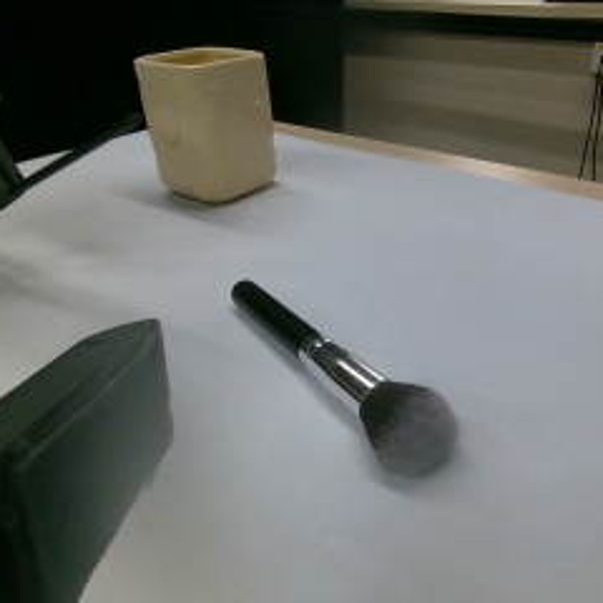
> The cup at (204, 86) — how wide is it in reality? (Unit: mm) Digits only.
99
